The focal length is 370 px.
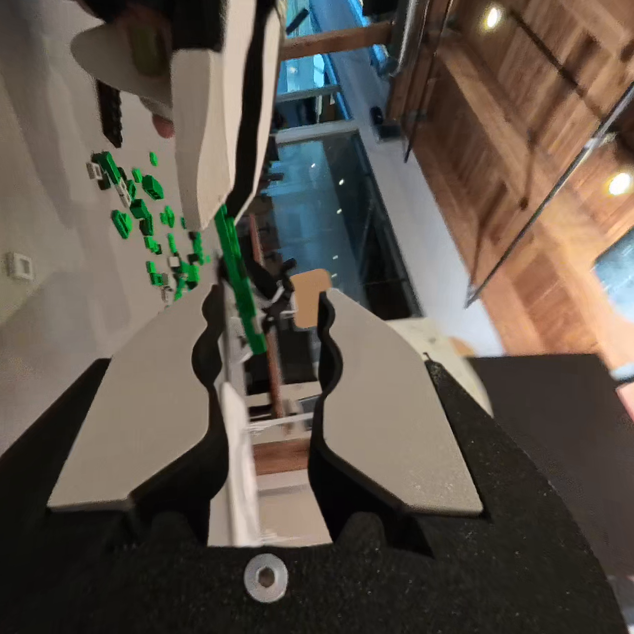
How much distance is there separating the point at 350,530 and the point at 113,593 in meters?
0.03

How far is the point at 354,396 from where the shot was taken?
8.4cm

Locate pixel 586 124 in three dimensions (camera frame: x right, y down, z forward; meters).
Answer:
(2.113, -1.542, 3.371)

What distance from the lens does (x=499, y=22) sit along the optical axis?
4.10 m

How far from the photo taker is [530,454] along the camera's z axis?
0.54 metres

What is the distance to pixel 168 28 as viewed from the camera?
11.0 centimetres

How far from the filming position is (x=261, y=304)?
583 mm

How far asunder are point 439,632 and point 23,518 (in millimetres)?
61

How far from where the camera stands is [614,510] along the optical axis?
53.4cm

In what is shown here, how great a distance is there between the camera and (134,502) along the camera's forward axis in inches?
2.29

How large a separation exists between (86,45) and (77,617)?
0.16 m

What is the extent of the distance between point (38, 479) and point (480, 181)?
5440 millimetres

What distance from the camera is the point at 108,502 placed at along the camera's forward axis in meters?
0.06

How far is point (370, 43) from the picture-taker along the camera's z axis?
4.92 meters

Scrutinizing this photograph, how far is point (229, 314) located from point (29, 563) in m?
0.55

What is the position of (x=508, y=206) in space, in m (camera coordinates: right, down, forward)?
(2.015, -1.190, 4.428)

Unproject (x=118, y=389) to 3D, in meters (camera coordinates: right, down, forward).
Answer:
(-0.045, 0.016, 0.078)
